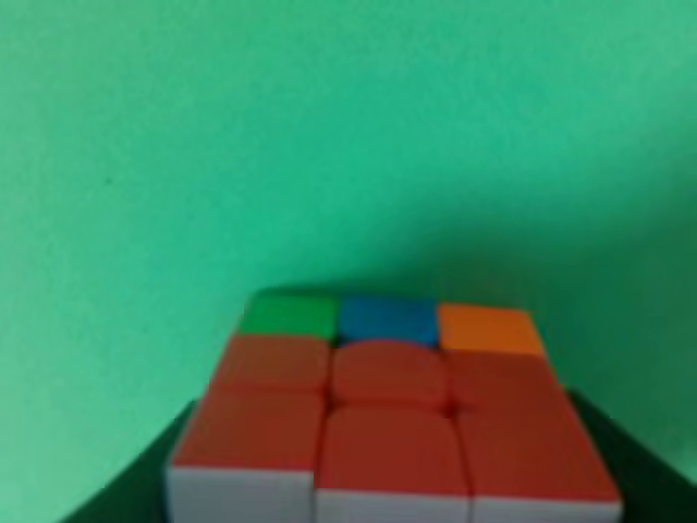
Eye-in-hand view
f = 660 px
- Camera distance of the spot at pixel (x=290, y=56)?
- 12.5 centimeters.
- What depth does the camera see the spot at pixel (x=594, y=311) at?
- 13.8 centimeters.
- What's the depth to the spot at pixel (x=430, y=159)?
- 13.0 centimeters.
